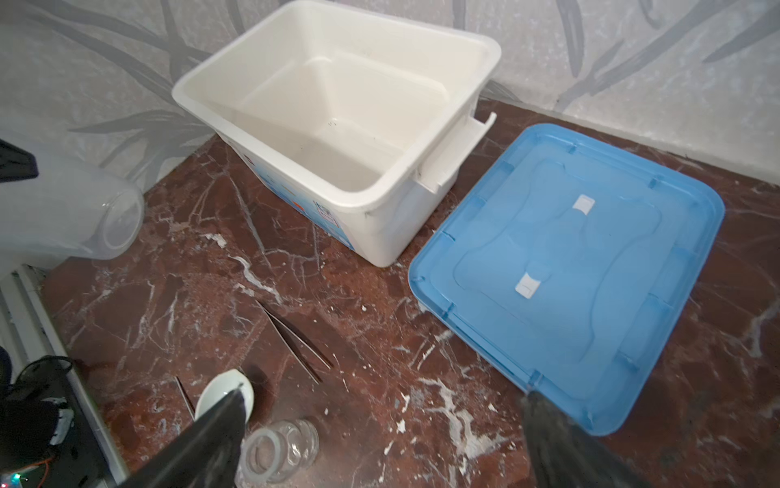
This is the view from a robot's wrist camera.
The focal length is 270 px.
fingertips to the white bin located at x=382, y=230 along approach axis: 194 millimetres.
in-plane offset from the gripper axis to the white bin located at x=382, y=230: Right 6 millimetres, down 25 millimetres.
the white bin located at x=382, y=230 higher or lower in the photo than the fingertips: Higher.
